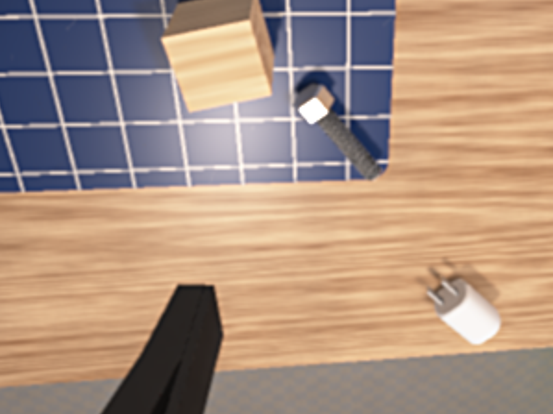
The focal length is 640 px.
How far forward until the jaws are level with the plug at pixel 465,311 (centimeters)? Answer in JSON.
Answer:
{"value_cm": 21.8}
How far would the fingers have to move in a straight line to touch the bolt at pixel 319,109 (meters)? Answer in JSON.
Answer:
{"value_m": 0.237}
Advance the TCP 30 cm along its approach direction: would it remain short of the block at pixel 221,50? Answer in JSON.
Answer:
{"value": false}
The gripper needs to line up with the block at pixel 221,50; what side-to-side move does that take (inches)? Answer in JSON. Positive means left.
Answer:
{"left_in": 3.2}
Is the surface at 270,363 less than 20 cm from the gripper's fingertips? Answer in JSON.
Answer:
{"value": false}
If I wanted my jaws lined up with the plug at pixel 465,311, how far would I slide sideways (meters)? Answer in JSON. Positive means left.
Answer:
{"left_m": -0.050}
